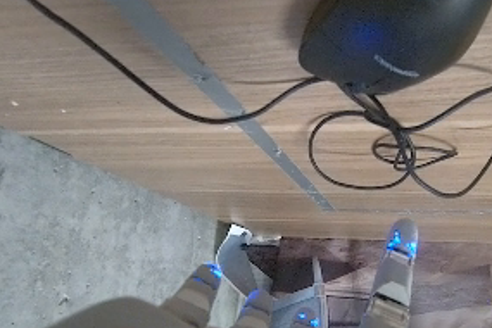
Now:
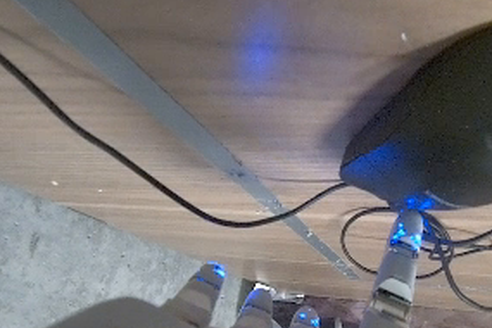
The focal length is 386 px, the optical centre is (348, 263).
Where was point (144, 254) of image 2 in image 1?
[114, 191]
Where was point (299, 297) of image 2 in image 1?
[276, 239]
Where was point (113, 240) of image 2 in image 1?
[81, 175]
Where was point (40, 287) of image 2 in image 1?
[12, 219]
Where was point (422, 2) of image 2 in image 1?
out of view
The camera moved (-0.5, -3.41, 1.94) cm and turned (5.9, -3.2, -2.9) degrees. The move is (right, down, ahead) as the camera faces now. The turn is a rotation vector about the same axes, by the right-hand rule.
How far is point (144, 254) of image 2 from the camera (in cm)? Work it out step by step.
In image 1: (114, 191)
Lens distortion: small, but non-square pixels can throw off triangulation
Depth ~ 46.7 cm
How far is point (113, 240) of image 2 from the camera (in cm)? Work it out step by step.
In image 1: (81, 175)
Lens distortion: small, but non-square pixels can throw off triangulation
Depth ~ 42.1 cm
